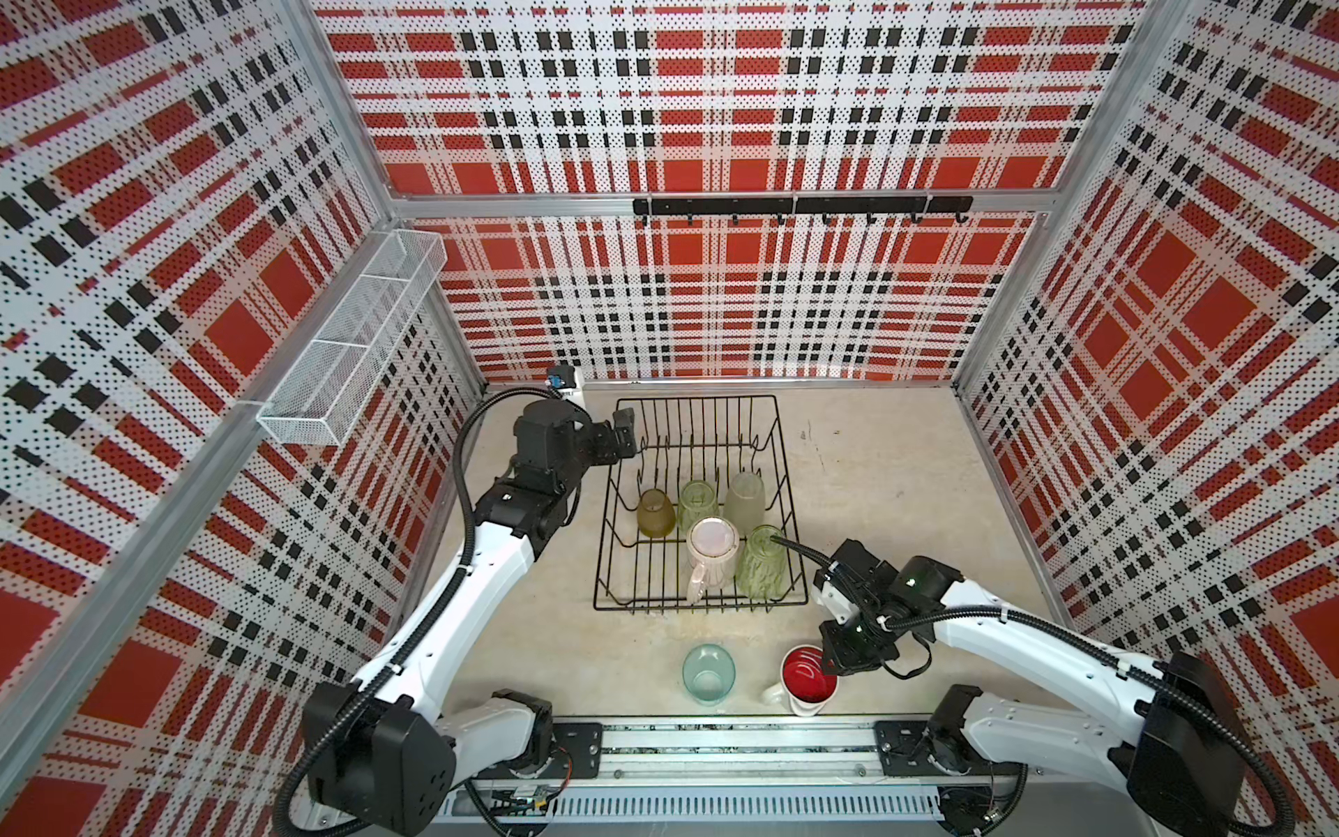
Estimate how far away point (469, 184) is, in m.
0.901
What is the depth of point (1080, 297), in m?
0.894
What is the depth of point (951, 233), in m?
0.987
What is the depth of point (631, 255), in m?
1.022
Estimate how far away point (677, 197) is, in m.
0.917
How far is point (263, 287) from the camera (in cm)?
66.7
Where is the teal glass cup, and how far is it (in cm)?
(708, 671), 81.6 cm
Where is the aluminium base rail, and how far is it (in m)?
(759, 777), 0.736 m
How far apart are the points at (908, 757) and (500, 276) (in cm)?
110.5
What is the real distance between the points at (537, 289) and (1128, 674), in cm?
108.4
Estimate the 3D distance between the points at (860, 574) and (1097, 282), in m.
0.671
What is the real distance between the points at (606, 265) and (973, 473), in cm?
87.6
